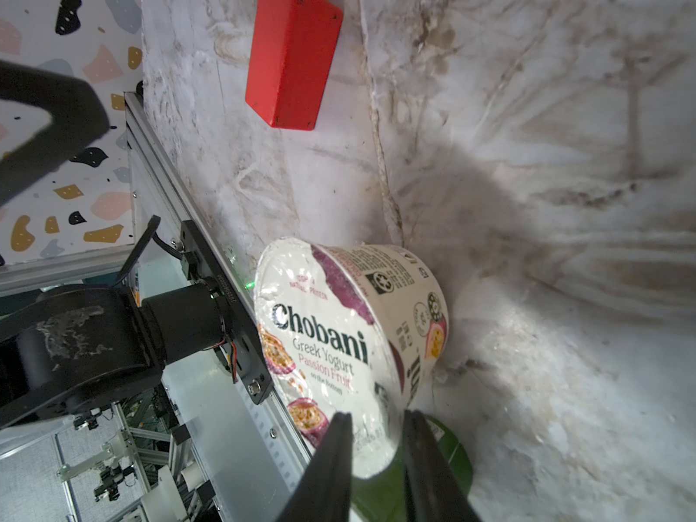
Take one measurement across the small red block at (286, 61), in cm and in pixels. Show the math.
Real size ≈ 4.0 cm
Opposite edges: (250, 56), (329, 67)
Size in the image = sqrt((329 - 250)^2 + (67 - 56)^2) = 80 px
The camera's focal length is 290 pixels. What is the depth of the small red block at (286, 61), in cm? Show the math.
Depth = focal length * real size / size in the image = 290 * 4.0 / 80 = 14.5 cm
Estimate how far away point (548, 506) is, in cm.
13.2
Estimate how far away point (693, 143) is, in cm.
8.1
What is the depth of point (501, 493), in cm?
14.7
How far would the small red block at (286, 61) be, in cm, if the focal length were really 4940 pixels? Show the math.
Depth = focal length * real size / size in the image = 4940 * 4.0 / 80 = 247.0 cm
